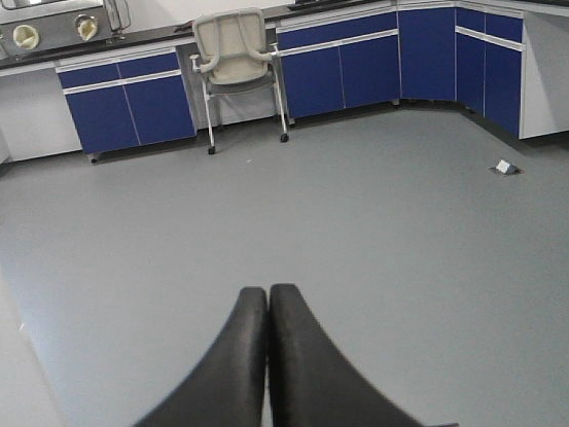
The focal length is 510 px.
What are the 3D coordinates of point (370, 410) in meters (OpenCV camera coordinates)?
(0.012, 0.027, 0.071)

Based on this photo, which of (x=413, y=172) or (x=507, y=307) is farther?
(x=413, y=172)

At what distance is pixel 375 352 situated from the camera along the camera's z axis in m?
1.50

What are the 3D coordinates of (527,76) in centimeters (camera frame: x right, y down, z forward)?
(112.1, -63.5, 237.6)

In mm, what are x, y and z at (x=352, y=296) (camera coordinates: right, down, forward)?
(229, 281, 1739)

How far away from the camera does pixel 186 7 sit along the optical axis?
3685 mm

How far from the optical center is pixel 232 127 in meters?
3.76

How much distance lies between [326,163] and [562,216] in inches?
47.59

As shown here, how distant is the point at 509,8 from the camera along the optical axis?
7.867ft

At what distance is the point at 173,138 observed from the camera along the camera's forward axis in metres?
3.41

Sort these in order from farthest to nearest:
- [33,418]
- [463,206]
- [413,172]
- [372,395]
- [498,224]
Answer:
[413,172], [463,206], [498,224], [33,418], [372,395]

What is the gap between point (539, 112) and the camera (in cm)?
246.8

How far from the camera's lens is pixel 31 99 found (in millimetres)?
3485

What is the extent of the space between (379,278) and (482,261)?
1.172 ft

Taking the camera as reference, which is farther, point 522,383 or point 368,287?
point 368,287

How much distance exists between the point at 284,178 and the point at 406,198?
694 millimetres

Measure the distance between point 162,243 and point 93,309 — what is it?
0.46 metres

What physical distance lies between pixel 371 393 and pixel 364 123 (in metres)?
3.36

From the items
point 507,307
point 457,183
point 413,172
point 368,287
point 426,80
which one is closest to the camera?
point 507,307

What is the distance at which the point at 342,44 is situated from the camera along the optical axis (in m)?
3.25

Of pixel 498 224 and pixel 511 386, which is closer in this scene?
pixel 511 386

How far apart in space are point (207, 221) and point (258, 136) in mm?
1213

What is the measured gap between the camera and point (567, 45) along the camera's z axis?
7.612 feet
